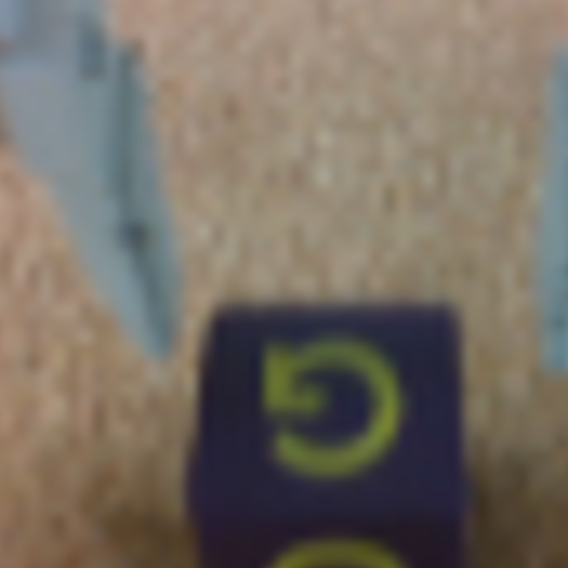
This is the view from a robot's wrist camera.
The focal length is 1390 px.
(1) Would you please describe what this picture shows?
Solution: A blurry close-up shows a dark blue block with yellow-green markings on a tan, speckled surface, with pale bluish-grey gripper fingers at the left and right edges.
(2) distance from the surface at 33,468 to the surface at 416,59? Measure in cm.
Solution: 11.6 centimetres.
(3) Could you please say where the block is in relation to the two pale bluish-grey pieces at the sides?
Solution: Below and between them
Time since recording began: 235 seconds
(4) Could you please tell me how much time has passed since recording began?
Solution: 235 seconds have passed since recording began.
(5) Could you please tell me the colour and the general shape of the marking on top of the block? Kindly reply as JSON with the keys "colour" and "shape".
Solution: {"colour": "yellow-green", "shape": "curved arrow"}
(6) How far do you reckon the dark lettered block at 336,468 is from the surface at 376,548? Measure in cm.
Solution: 1.1 centimetres.
(7) Going by depth from the camera, is the dark lettered block at 336,468 the nearer one relative to the surface at 257,297? Write 1 for yes and 0 for no.
Solution: 1
(8) Can you tell if the surface at 33,468 is more than 18 centimetres away from the camera? Write 1 for yes and 0 for no.
Solution: 1
